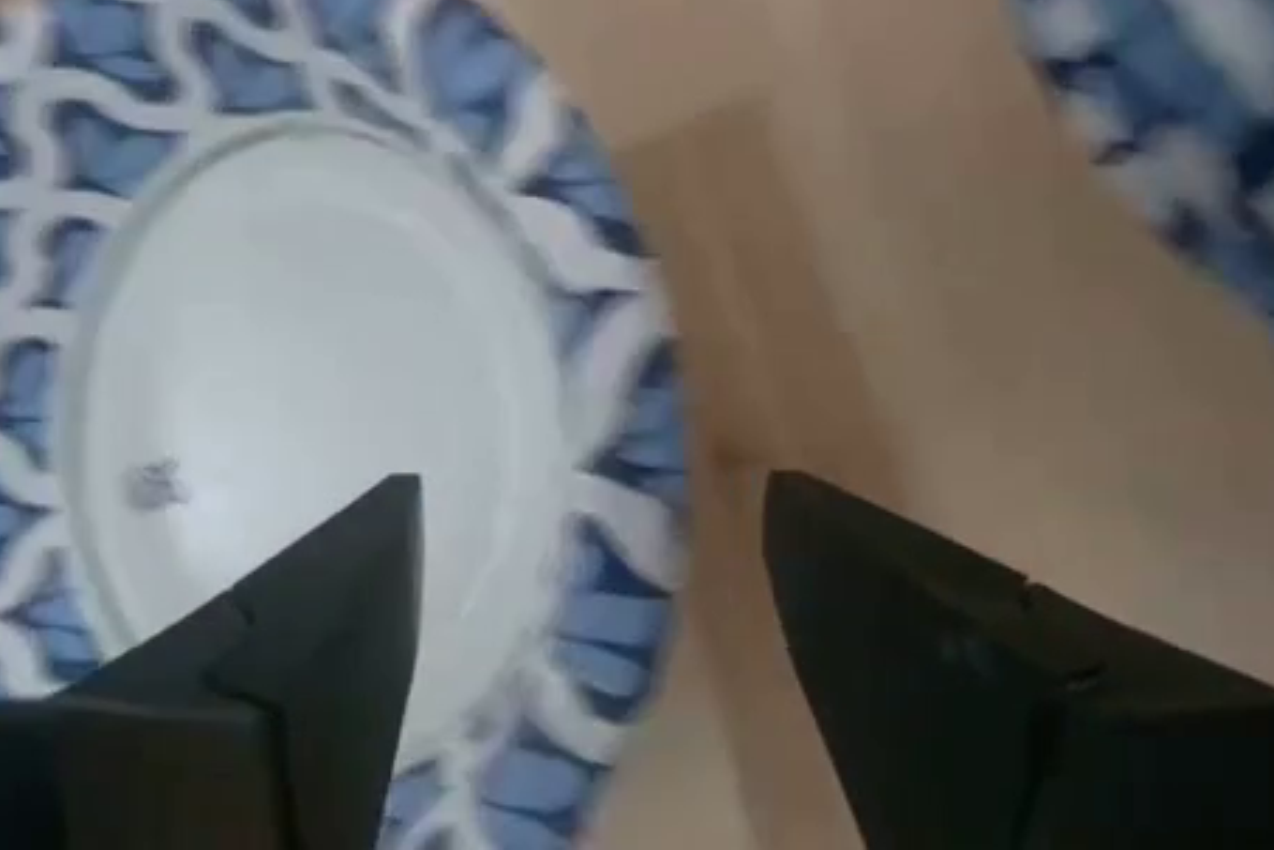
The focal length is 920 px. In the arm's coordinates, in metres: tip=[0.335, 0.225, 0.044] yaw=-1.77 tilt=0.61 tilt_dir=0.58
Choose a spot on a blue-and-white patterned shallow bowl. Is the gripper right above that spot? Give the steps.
Blue-and-white patterned shallow bowl: at (232, 32)
Going straight down, the gripper lands at: (620, 496)
Offset right in the image ~ -0.071 m
Offset up in the image ~ 0.075 m
Image right, in the arm's axes = (cos(yaw), sin(yaw)) = (cos(-1.77), sin(-1.77)) = (-0.198, -0.980)
Image up, in the arm's axes = (-sin(yaw), cos(yaw)) = (0.980, -0.198)
Move = offset right * image right + offset up * image up = -0.071 * (-0.198, -0.980) + 0.075 * (0.980, -0.198) = (0.088, 0.055) m
New position = tip + move = (0.335, 0.225) + (0.088, 0.055) = (0.423, 0.280) m
Distance to move = sqrt(0.088**2 + 0.055**2) = 0.104 m
Lined up (within 0.02 m)? 0.104 >= 0.02, so no
